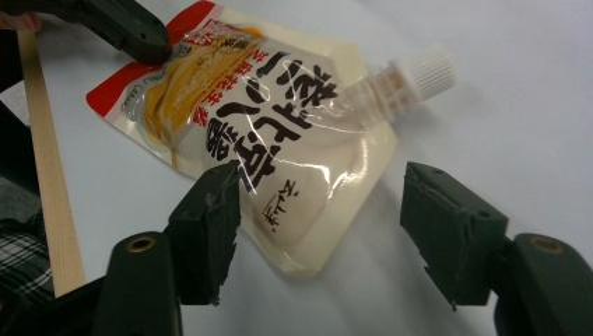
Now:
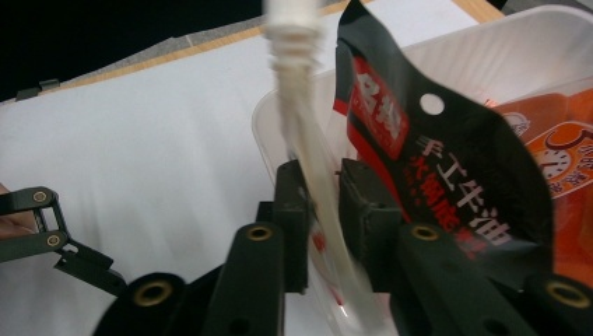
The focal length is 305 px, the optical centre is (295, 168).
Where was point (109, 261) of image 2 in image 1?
moved
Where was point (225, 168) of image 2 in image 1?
out of view
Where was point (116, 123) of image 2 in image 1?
out of view
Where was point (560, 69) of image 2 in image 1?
out of view
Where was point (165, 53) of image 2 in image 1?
out of view
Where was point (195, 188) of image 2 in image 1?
out of view
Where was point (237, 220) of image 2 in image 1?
out of view
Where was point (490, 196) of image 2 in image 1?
on the gripper
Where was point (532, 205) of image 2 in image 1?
on the gripper
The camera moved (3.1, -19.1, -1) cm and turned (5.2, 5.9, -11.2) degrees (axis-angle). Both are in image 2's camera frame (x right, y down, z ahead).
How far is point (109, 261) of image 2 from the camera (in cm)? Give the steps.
Match in image 1: it moved, so can't triangulate
Depth by eye ≈ 16.5 cm
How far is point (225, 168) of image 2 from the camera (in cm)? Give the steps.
Match in image 1: out of view, so can't triangulate
Depth by eye ≈ 25.4 cm
